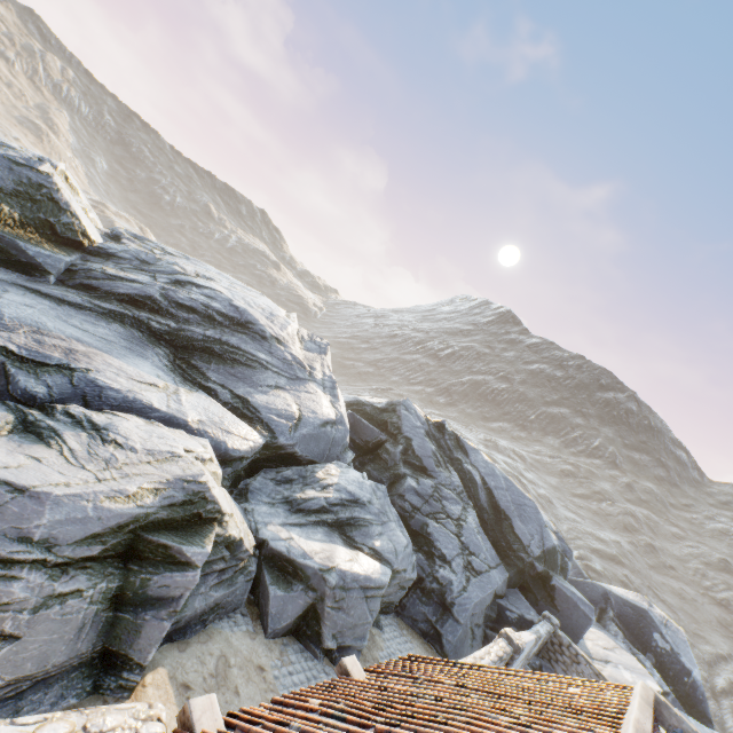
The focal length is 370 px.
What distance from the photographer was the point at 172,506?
24.7 feet

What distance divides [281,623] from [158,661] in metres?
3.21

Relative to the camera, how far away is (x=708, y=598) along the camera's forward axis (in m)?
46.1

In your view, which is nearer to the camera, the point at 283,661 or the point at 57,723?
the point at 57,723

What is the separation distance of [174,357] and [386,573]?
437 inches

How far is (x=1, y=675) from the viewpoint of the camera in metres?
5.28

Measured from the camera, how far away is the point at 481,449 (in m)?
49.5

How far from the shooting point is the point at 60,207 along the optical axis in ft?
48.8

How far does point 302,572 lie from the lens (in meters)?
10.7

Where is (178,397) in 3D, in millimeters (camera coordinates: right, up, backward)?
(-6121, -1023, -11906)

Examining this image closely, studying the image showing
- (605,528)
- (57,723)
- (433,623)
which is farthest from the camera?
(605,528)

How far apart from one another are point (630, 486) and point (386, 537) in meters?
74.2

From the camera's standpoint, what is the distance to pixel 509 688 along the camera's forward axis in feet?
19.1

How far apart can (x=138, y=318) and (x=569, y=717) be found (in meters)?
16.2

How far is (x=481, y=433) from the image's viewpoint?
241ft

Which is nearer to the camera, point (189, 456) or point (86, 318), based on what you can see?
point (189, 456)

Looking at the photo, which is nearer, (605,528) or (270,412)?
(270,412)

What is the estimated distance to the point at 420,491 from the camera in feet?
60.0

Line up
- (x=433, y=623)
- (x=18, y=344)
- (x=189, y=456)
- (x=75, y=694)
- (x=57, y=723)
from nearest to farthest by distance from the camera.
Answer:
(x=57, y=723)
(x=75, y=694)
(x=189, y=456)
(x=18, y=344)
(x=433, y=623)

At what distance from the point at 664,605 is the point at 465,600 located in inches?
1619

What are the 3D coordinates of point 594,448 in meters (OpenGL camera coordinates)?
(48.39, -17.34, -77.62)

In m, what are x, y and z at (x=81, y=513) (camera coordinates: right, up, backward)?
(-4.74, -2.45, -6.10)

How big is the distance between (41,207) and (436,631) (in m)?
22.8
